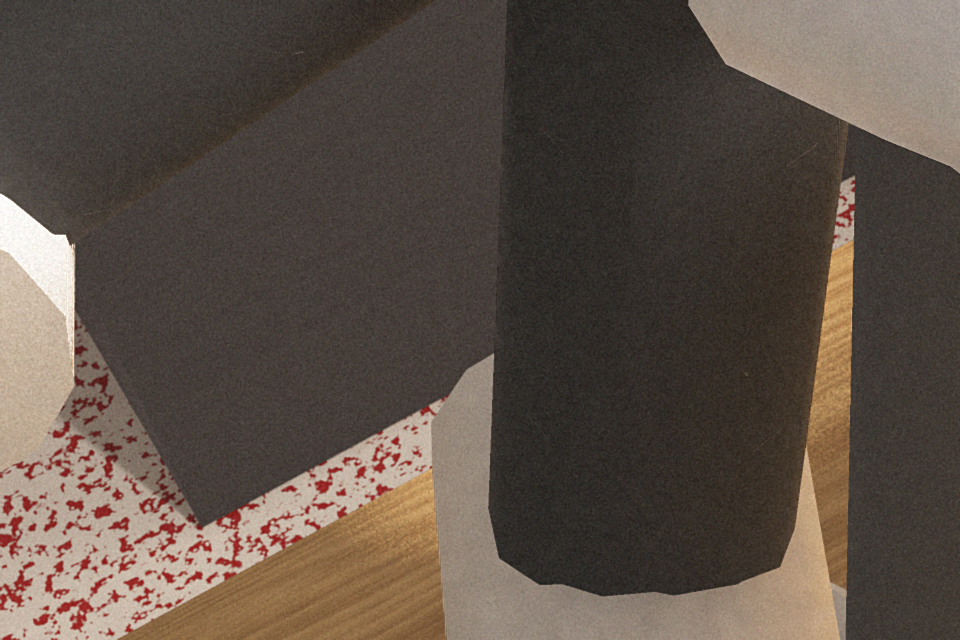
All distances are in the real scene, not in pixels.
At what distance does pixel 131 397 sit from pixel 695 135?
1.243 m

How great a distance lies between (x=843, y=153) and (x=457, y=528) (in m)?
0.187

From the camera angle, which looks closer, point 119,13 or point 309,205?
point 119,13

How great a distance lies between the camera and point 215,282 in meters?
1.958

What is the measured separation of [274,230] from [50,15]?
112.3cm

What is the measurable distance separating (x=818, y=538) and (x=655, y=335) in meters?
0.156

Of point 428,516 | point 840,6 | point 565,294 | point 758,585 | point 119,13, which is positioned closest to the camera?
point 840,6

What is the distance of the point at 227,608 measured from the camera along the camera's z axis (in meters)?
1.227

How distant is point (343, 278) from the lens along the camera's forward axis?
78.63 inches

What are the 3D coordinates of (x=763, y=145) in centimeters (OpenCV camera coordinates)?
(6.6, -4.0, 86.6)

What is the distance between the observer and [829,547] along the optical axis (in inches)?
46.59

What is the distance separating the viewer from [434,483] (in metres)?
1.080

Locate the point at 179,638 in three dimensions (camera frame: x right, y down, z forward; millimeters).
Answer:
(-98, 104, 1223)

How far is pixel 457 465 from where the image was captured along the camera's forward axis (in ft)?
3.452

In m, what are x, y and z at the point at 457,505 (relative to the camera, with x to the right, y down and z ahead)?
(-0.006, 0.052, 1.045)

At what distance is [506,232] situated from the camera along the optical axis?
0.931 meters

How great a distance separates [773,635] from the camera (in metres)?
0.987

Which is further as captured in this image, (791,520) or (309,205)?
(309,205)

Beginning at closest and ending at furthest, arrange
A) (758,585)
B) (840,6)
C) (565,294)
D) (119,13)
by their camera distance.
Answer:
(840,6) < (119,13) < (565,294) < (758,585)

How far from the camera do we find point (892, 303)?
68.2 cm

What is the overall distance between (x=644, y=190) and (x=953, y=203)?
0.726 feet

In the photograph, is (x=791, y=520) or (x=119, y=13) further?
(x=791, y=520)

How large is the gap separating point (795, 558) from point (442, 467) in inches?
4.32
